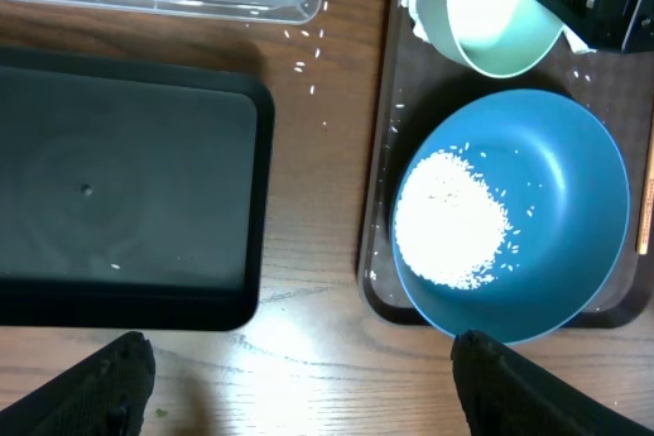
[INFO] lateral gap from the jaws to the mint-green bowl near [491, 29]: right: 15.4cm
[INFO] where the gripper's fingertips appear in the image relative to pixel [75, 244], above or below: below
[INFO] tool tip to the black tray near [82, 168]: 26.8cm
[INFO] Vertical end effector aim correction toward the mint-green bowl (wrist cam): up
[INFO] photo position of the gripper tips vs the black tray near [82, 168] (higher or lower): lower
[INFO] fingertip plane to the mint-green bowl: 28.8cm
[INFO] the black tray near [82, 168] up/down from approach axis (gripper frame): down: 3.3cm
